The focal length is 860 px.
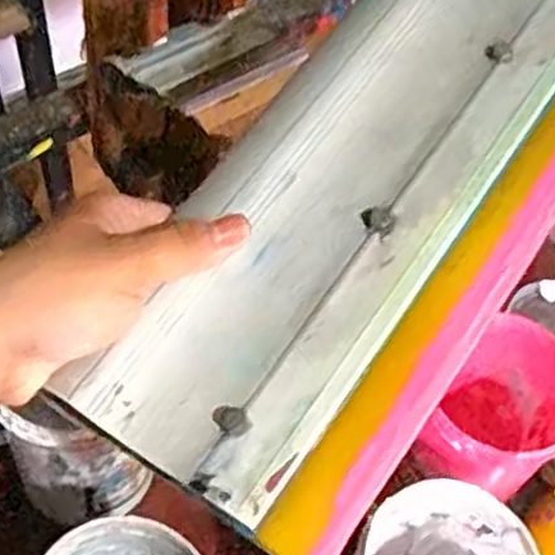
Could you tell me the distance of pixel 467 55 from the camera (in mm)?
386

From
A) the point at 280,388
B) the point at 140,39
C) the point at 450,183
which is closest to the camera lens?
the point at 280,388

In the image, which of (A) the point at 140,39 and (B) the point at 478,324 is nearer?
(B) the point at 478,324

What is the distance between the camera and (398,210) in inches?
13.59

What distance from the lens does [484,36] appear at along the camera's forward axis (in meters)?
0.39

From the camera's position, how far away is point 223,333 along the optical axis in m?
0.32

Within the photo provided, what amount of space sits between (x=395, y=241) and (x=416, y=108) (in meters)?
0.07

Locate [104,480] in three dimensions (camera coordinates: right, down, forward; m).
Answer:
(-0.107, 0.125, 0.522)

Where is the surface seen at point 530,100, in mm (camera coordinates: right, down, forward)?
(106, -74, 377)

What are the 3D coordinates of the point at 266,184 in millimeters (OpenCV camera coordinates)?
(-5, -37, 350)

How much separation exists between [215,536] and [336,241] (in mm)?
335

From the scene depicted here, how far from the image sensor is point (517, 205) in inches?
13.74

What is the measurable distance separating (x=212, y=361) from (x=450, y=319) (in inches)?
3.53

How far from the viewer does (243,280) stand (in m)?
0.33

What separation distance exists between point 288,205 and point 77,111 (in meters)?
0.42

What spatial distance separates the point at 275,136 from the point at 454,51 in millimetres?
90

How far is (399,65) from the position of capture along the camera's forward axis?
382mm

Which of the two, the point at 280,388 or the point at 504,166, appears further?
the point at 504,166

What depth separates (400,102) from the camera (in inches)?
14.70

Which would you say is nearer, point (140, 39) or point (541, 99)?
point (541, 99)

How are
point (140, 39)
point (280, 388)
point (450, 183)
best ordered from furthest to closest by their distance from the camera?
point (140, 39) > point (450, 183) > point (280, 388)

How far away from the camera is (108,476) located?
0.52m

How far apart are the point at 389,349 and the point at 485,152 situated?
0.322 feet
